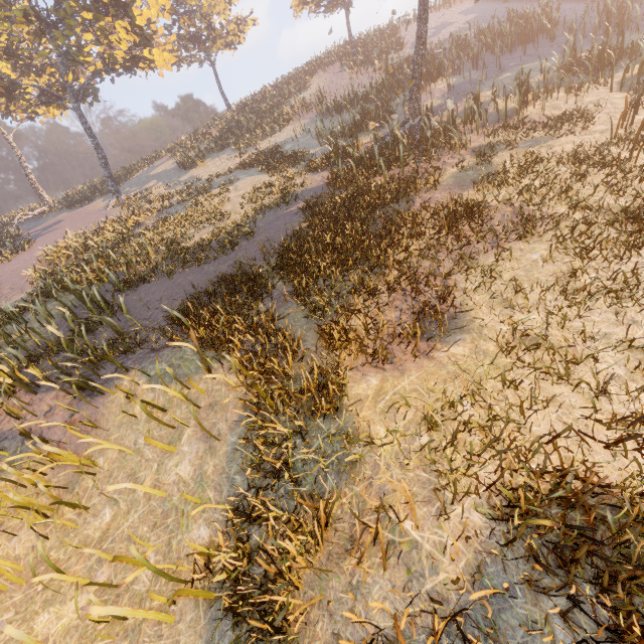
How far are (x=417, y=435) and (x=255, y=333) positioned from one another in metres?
4.04

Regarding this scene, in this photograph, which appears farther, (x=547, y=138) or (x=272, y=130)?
(x=272, y=130)

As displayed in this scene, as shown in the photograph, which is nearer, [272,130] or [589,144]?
[589,144]

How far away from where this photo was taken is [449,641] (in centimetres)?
276

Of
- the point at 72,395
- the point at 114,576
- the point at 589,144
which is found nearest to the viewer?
the point at 114,576

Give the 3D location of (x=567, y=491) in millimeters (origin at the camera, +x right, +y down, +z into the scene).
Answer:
(2437, 1687, 3203)

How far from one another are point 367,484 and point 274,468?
4.50 ft

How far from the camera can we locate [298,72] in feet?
116

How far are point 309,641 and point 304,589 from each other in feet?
1.32

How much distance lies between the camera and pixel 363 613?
2910mm

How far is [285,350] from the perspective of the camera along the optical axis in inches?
240

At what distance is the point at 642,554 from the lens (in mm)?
2885

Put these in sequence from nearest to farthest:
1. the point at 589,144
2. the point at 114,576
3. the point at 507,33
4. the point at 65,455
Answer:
1. the point at 114,576
2. the point at 65,455
3. the point at 589,144
4. the point at 507,33

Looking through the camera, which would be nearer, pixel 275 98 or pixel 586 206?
pixel 586 206

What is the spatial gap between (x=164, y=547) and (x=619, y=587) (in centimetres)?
536

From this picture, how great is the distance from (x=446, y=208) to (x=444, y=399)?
562 centimetres

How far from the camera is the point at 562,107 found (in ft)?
37.4

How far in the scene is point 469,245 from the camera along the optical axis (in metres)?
7.04

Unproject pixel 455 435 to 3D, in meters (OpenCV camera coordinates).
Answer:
(1.54, 1.31, 3.72)

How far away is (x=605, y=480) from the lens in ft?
11.4

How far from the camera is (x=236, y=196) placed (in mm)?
16906

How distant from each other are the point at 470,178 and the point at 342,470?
9350mm

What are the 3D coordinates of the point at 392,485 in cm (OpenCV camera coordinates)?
(73, 169, 333)
